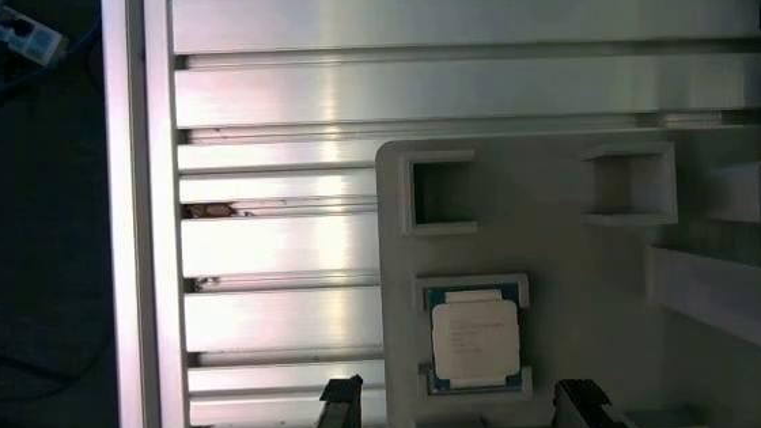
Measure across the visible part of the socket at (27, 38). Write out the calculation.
Physical size ≈ 7.3 cm
Endpoints: (20, 55), (36, 22)
Size in the image = √((36 - 20)² + (55 - 22)²) = 37 px
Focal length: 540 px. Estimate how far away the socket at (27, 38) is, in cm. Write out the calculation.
Distance = focal length · physical size / size in the image = 540 · 7.3 / 37 = 106.5 cm
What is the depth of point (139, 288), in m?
0.284
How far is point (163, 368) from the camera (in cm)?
28.4
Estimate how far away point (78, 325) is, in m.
1.092
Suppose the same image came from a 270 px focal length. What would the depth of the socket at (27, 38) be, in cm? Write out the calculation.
Distance = focal length · physical size / size in the image = 270 · 7.3 / 37 = 53.3 cm
